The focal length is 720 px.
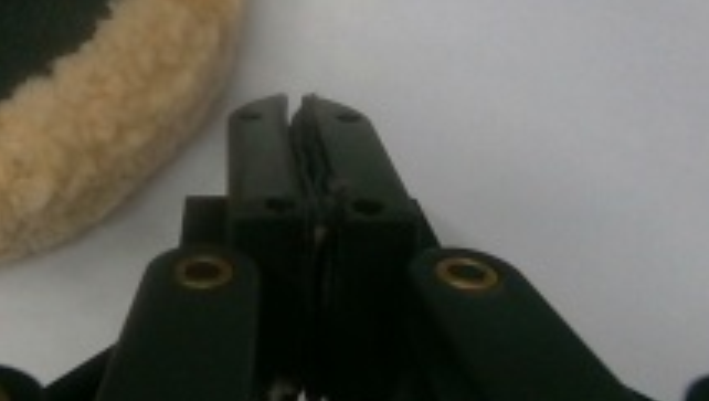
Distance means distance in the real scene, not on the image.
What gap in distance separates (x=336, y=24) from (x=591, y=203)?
0.06 m

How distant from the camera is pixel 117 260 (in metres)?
0.13

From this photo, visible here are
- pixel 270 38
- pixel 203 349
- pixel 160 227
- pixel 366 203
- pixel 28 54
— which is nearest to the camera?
pixel 203 349

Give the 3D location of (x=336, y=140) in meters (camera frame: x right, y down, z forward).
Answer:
(-0.003, -0.008, 0.094)

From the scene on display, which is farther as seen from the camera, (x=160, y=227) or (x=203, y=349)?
(x=160, y=227)

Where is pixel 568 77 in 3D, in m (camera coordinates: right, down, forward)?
(0.044, -0.026, 0.161)

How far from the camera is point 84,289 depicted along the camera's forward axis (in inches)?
4.96

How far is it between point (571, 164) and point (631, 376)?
4.1 centimetres

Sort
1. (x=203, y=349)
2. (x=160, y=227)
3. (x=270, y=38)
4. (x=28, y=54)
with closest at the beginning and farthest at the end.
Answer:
(x=203, y=349), (x=28, y=54), (x=160, y=227), (x=270, y=38)

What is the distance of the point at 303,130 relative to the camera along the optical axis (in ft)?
0.34

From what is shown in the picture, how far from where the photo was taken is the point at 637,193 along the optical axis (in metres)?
0.15

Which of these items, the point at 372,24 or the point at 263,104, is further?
the point at 372,24

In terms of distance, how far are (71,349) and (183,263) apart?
0.06 metres

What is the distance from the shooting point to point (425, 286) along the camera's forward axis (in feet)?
0.24

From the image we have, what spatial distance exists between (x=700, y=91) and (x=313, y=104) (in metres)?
0.10

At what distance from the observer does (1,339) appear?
0.12m

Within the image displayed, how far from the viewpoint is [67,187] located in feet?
0.35

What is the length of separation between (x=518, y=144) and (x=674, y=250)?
1.32 inches

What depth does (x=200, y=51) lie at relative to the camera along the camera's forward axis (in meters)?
0.12

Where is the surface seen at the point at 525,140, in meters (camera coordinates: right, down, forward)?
(0.034, -0.012, 0.154)

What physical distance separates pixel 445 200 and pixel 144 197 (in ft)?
0.19

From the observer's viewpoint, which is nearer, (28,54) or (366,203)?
(366,203)

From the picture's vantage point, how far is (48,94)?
0.11 meters
